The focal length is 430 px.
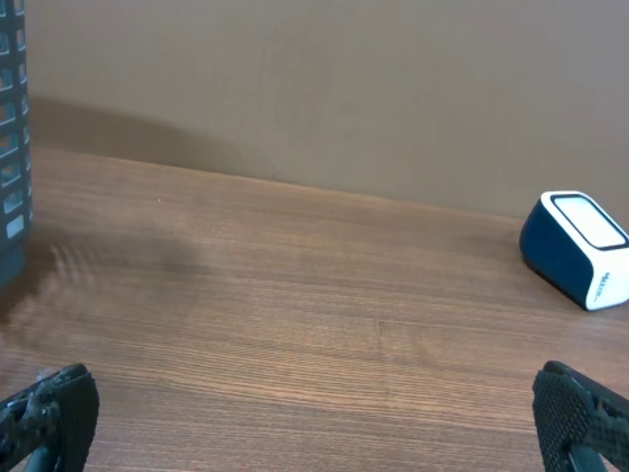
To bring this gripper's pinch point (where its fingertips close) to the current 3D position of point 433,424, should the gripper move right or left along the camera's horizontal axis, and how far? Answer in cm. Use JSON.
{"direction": "right", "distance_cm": 8.4}

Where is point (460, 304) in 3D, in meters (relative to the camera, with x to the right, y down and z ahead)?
(0.148, 0.070, 0.428)

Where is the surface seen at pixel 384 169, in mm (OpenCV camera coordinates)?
(102, -96, 620)

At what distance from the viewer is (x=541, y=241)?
48.3 centimetres

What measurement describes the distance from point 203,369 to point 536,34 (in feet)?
1.780

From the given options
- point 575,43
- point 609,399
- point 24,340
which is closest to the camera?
point 609,399

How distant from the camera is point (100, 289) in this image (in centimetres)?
36.8

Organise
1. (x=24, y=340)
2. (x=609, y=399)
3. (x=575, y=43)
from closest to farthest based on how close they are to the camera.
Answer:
(x=609, y=399), (x=24, y=340), (x=575, y=43)

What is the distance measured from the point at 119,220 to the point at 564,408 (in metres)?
0.472

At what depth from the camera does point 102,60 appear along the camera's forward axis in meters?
0.560

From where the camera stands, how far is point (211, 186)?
1.910 ft

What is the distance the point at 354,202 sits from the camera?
1.980 ft

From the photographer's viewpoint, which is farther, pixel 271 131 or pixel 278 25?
pixel 271 131

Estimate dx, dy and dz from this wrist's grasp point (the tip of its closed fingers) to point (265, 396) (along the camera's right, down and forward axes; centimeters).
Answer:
(-3.4, 7.8, 20.1)

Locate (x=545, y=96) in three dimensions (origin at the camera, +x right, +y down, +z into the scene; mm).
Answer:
(308, -186, 560)

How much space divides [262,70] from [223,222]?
0.213 metres

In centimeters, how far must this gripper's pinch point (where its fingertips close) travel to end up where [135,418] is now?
22.0

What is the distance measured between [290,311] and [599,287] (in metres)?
0.324

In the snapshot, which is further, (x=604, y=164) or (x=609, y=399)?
(x=604, y=164)

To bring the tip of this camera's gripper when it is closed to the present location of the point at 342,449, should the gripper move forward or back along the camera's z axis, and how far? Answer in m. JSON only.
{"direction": "forward", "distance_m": 0.174}

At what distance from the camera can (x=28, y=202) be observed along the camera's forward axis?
14.29 inches

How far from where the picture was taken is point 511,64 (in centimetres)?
54.2

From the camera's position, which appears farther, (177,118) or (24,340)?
(177,118)

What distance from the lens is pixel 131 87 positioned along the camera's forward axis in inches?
22.63

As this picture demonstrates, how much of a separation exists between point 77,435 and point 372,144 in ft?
1.833

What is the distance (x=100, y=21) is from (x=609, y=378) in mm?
682

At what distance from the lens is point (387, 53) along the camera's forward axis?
541 millimetres
